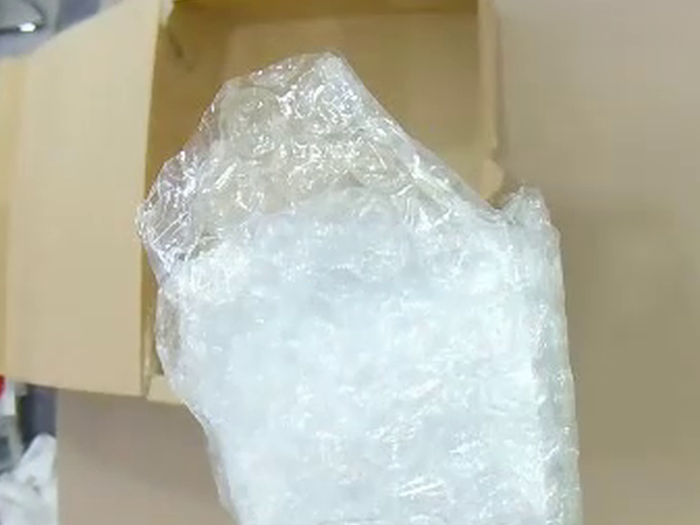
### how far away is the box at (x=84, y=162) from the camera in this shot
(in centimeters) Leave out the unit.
44.4

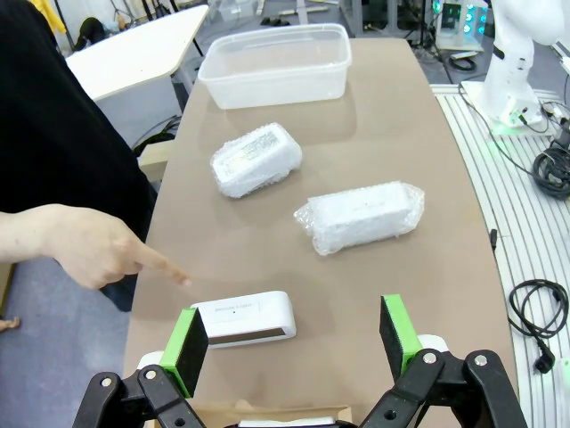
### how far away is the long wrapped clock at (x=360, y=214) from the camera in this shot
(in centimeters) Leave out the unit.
43.2

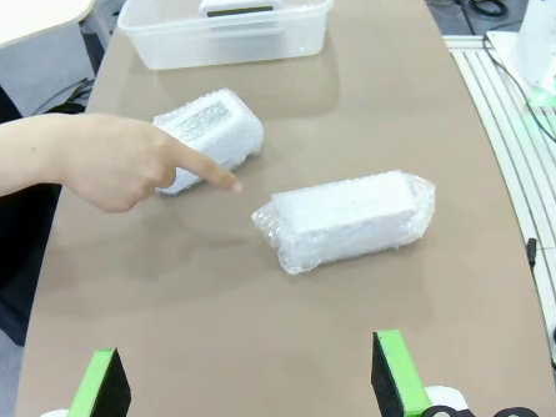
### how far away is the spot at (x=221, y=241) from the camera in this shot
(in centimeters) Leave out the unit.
52.5

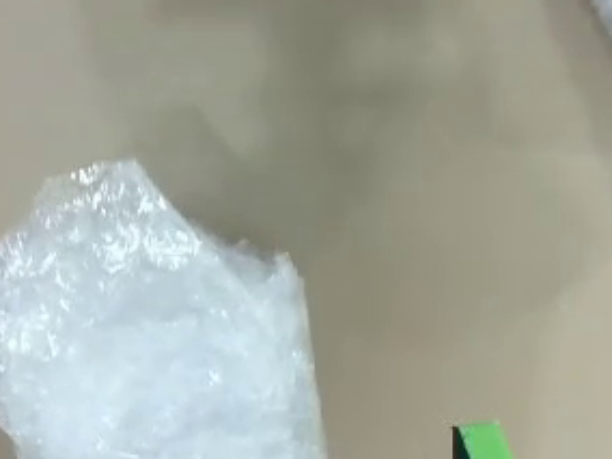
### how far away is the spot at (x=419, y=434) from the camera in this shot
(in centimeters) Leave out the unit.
22.5

